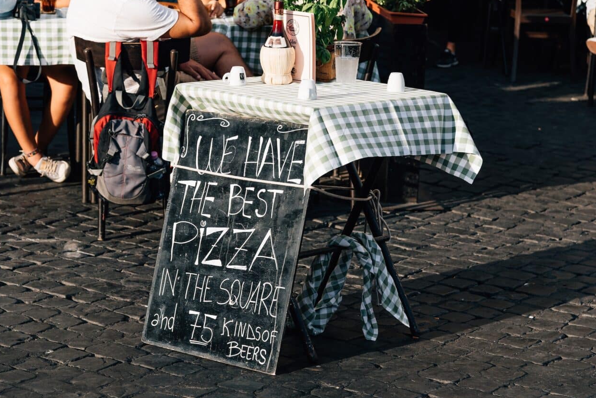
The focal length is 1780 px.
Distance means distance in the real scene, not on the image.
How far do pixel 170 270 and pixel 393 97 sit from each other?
127 centimetres

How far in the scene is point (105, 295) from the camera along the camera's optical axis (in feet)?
30.2

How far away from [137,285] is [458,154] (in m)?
2.30

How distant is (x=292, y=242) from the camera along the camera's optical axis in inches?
295

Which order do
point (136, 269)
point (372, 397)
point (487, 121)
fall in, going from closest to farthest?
1. point (372, 397)
2. point (136, 269)
3. point (487, 121)

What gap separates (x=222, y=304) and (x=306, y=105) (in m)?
1.07

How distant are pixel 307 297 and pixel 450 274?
1865mm

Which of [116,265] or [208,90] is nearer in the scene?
[208,90]

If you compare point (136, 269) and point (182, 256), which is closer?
point (182, 256)

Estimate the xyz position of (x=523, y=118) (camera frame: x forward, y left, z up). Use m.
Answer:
(18.39, -2.32, 0.83)

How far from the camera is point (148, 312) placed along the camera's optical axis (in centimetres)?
803

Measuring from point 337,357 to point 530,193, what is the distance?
575cm

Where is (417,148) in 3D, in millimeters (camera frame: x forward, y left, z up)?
(7607, -511, 214)

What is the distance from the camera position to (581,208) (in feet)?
41.6

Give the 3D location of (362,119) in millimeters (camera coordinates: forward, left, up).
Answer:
(7317, -264, 325)

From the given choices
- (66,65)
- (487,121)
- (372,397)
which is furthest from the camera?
(487,121)

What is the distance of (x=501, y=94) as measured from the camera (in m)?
20.7

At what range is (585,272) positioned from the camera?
10.2 m

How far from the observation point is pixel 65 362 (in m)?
7.62

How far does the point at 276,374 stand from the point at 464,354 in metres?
0.96

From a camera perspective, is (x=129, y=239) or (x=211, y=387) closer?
(x=211, y=387)

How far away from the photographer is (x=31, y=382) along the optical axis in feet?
23.6

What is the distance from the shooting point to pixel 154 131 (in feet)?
33.0
